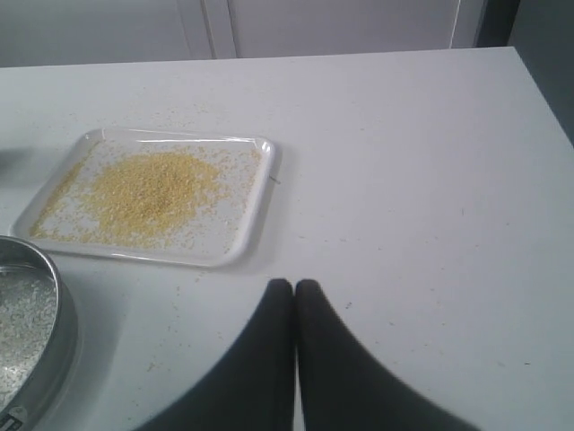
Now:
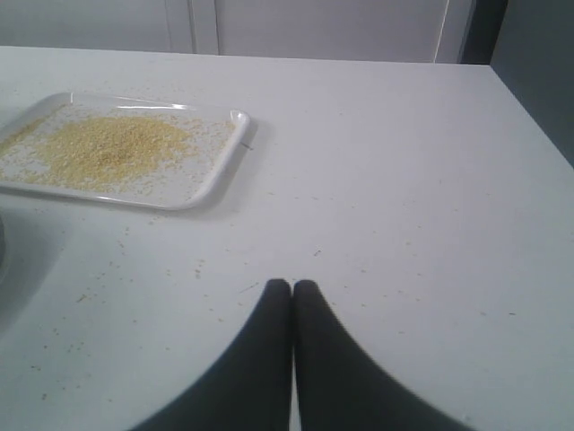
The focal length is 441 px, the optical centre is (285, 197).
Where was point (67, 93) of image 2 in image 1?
[99, 129]
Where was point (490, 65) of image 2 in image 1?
[512, 47]
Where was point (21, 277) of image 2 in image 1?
[96, 347]
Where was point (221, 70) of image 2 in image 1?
[240, 81]
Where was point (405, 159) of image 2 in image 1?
[428, 185]
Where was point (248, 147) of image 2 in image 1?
[276, 181]
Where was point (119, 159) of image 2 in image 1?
[159, 207]
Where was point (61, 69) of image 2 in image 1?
[87, 95]
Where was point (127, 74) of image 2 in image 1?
[151, 96]
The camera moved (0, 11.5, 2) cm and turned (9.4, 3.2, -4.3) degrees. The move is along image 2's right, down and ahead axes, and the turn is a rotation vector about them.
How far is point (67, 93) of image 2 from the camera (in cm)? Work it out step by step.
Same point in image 1: (99, 129)
Lens distortion: small
Corrected for the turn = (99, 129) rotated by (-9.4, -3.2, 4.3) degrees = (75, 186)
Parallax in y = 186 − 93 = 93 px
Pixels from centre = 186 − 197 = -11 px
Depth = (focal length × move down − pixels from centre × move ahead) / parallax = (441 × 11.5 − (-11) × 2) / 93 = (5071.5 − (-22)) / 93 = 5093.5 / 93 = 54.8 cm
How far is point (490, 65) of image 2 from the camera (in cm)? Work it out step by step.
Same point in image 1: (512, 47)
Lens distortion: small
Corrected for the turn = (512, 47) rotated by (-9.4, -3.2, 4.3) degrees = (481, 142)
Parallax in y = 142 − 65 = 77 px
Pixels from centre = 142 − 197 = -55 px
Depth = (focal length × move down − pixels from centre × move ahead) / parallax = (441 × 11.5 − (-55) × 2) / 77 = (5071.5 − (-110)) / 77 = 5181.5 / 77 = 67.3 cm
